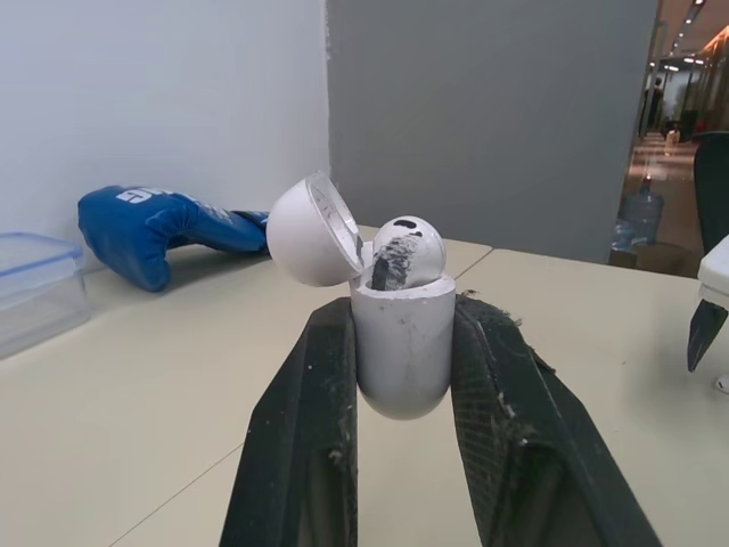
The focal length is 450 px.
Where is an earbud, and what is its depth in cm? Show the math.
Pixel: (408, 247)
Endpoints: (374, 253), (444, 253)
Span in the image = 444 - 374 = 70 px
True span ≈ 1.3 cm
Depth = focal length * true span / span in the image = 450 * 1.3 / 70 = 8.4 cm
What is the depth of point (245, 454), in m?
0.060
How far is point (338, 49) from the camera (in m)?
0.824
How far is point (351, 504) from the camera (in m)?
0.061
